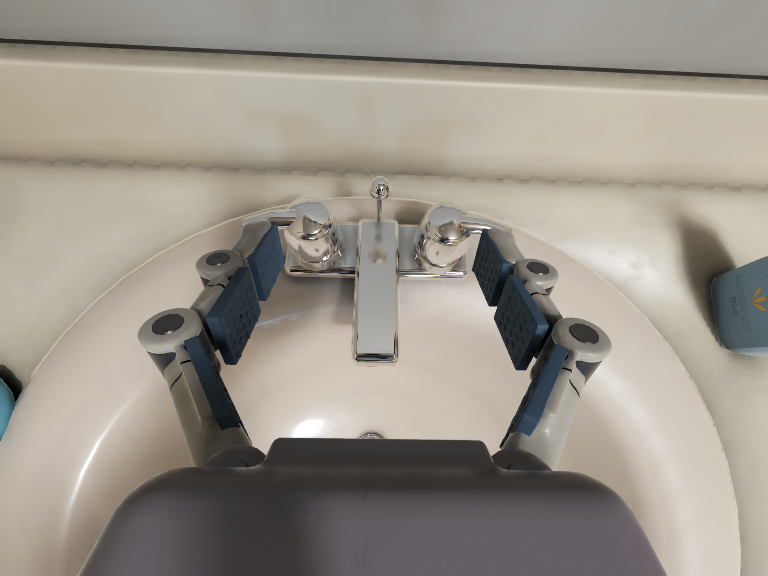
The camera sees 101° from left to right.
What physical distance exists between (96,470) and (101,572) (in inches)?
11.53

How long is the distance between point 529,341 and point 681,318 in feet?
1.01

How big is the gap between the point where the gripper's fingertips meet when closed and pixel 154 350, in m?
0.09

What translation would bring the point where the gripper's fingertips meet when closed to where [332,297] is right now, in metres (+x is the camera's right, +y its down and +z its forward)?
(-0.043, 0.022, 0.140)

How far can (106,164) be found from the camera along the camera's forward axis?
0.33 metres

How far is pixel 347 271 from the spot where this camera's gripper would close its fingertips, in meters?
0.13

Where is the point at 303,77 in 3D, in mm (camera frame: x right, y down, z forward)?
(-59, -154, 231)

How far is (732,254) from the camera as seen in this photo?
32.0 cm

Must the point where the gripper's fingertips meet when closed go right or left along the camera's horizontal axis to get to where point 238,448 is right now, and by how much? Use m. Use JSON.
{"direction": "left", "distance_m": 0.027}

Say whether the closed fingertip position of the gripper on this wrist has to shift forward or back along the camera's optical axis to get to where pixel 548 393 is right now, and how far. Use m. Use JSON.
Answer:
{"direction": "back", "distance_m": 0.064}

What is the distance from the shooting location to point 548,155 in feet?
0.99

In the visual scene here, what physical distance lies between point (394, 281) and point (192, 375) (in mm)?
173

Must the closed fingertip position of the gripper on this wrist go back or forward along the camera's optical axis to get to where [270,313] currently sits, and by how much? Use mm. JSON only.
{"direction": "forward", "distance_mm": 134}

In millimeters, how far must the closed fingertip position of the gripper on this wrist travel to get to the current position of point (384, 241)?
115

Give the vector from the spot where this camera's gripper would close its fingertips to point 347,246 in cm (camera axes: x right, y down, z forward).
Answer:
(-3.0, -2.2, 13.5)

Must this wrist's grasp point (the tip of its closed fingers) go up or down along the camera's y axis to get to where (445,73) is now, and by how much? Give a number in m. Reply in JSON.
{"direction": "up", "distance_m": 0.145}

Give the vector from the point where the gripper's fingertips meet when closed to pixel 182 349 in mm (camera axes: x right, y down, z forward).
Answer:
(-50, 30, -57)

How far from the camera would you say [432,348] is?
342 mm

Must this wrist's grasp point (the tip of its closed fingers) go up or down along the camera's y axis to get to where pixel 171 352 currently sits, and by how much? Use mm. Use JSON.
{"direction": "down", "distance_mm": 31}

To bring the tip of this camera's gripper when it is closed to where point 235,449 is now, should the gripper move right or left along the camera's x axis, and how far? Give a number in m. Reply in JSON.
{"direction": "left", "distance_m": 0.027}
